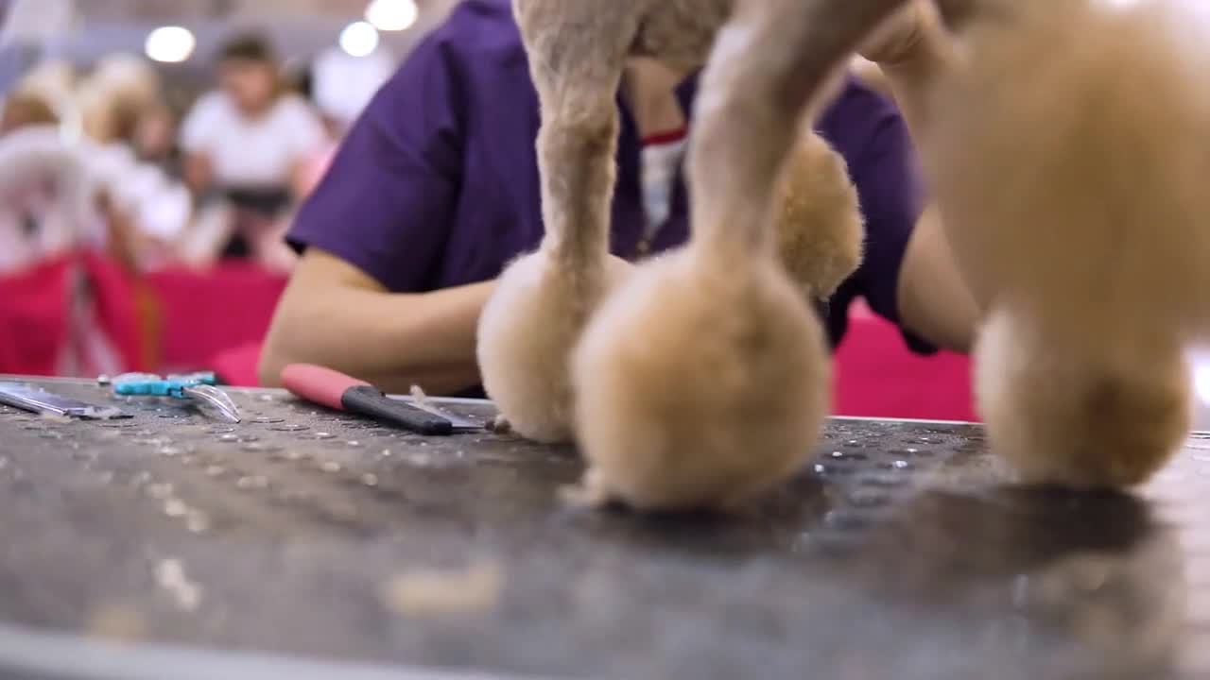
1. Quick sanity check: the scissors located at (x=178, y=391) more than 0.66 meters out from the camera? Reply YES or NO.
YES
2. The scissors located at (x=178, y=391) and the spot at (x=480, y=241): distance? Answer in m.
roughly 0.56 meters
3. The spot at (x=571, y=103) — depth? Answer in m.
roughly 1.29 meters
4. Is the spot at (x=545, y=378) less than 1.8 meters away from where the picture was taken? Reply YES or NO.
YES
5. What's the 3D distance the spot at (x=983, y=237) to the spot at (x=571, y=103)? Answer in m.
roughly 0.34 meters
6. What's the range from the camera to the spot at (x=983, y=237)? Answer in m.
roughly 1.13 meters
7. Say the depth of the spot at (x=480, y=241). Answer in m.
roughly 2.09 meters
